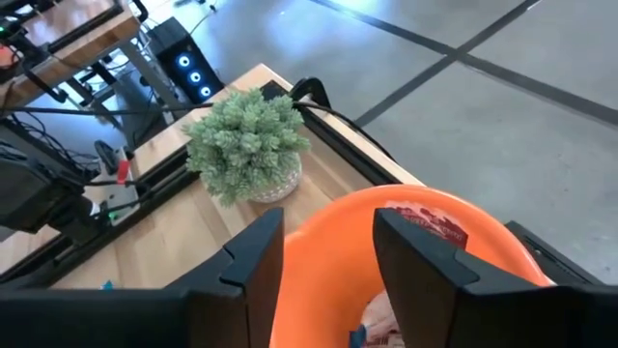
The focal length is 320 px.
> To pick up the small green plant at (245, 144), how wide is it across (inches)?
It's about 5.5 inches across.
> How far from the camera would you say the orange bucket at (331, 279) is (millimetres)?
I'd say 265 millimetres.
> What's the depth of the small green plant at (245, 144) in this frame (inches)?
Approximately 13.2 inches.
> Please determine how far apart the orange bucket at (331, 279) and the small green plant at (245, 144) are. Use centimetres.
16.4 centimetres
